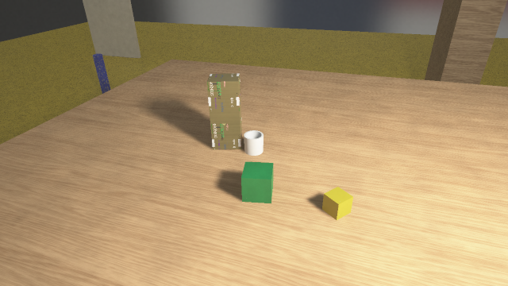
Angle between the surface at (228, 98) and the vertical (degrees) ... 0
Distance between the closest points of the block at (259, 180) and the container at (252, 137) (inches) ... 3.6
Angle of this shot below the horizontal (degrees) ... 29
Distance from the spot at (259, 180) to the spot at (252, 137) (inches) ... 6.9
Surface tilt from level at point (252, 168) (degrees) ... 0
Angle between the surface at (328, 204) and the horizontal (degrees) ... 90
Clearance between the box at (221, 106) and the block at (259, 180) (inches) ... 4.6
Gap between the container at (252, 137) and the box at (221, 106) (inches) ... 0.3
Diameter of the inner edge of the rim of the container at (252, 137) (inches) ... 1.2
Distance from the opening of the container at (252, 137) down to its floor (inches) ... 1.1
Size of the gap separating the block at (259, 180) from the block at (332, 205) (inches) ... 3.1
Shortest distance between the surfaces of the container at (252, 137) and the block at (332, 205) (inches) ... 7.2
